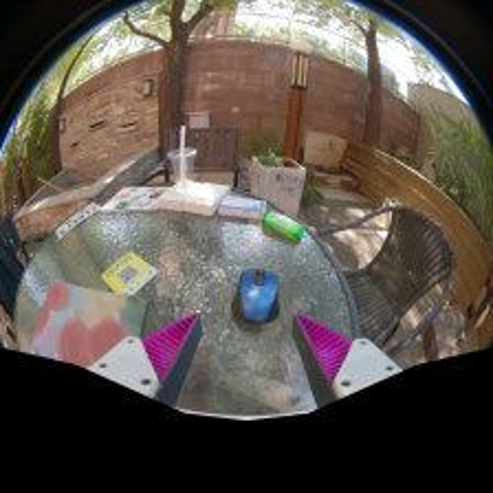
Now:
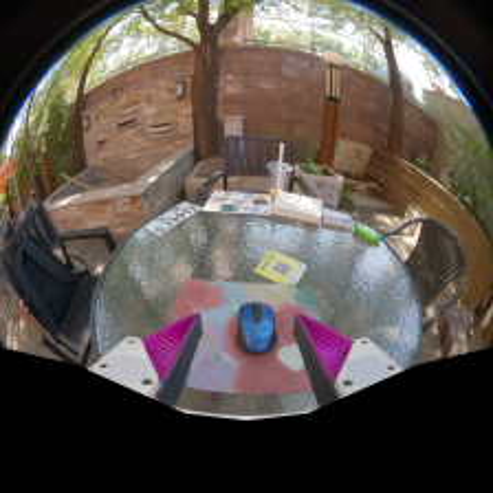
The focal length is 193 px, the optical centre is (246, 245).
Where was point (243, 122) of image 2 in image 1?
[209, 117]
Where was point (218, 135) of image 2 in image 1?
hidden
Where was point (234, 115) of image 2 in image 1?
[200, 111]
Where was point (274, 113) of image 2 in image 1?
[241, 107]
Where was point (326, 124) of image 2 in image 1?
[291, 114]
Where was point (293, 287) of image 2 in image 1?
[127, 299]
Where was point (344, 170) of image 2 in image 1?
[316, 164]
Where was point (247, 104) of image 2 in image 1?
[214, 99]
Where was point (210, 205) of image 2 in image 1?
[109, 204]
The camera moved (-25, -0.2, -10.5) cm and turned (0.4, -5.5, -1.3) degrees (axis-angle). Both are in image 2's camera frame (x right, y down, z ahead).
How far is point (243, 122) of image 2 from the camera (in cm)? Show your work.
Same point in image 1: (209, 117)
Lens distortion: too large to triangulate
Depth by eye ≈ 273.9 cm
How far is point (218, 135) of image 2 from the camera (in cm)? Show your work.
Same point in image 1: hidden, so can't triangulate
Depth by eye ≈ 295.1 cm
